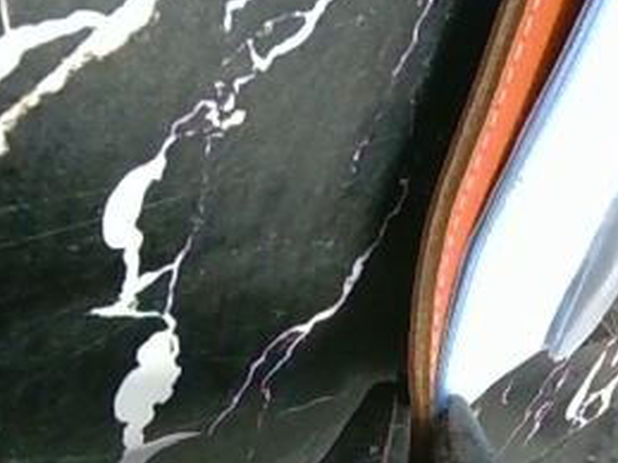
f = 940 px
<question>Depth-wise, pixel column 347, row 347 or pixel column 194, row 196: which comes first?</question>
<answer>pixel column 194, row 196</answer>
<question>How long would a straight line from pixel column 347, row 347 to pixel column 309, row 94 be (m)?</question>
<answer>0.050</answer>
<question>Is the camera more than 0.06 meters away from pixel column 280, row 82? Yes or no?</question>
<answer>Yes.</answer>
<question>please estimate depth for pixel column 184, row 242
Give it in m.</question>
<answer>0.098</answer>
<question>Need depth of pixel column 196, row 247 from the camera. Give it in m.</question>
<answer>0.100</answer>
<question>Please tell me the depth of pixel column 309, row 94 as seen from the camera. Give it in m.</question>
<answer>0.098</answer>
